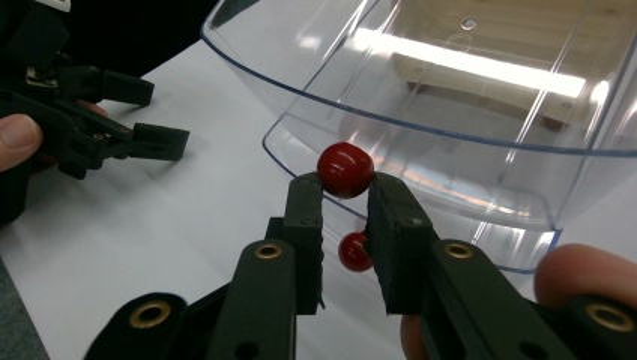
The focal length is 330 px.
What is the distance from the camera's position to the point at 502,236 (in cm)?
16.8

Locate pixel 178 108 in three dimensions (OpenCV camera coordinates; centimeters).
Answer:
(-12.7, -6.6, 29.7)

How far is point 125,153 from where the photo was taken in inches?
8.56

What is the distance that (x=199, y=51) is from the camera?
0.359 m

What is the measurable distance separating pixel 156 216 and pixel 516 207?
221 mm

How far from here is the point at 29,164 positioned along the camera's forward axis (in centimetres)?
23.6

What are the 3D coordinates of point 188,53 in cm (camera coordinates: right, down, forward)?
(-14.3, -14.3, 36.2)

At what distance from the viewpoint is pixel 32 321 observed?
189 millimetres

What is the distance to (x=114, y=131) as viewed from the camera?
8.20 inches

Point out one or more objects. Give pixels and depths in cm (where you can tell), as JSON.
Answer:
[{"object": "glossy red ball", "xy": [343, 168], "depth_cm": 10.2}, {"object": "clear plastic drawer", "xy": [452, 126]}, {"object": "white sheet", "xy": [152, 225], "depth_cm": 21.7}]

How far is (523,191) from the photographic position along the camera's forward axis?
0.180m

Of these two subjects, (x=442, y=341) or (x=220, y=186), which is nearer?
(x=442, y=341)

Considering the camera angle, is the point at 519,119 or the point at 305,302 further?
the point at 519,119

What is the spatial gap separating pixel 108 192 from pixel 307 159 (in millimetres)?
153

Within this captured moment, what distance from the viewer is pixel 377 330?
151 mm

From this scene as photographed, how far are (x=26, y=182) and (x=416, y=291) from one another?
0.289 m

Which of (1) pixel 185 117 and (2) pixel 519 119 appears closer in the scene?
(2) pixel 519 119

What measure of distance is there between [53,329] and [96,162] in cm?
9.8
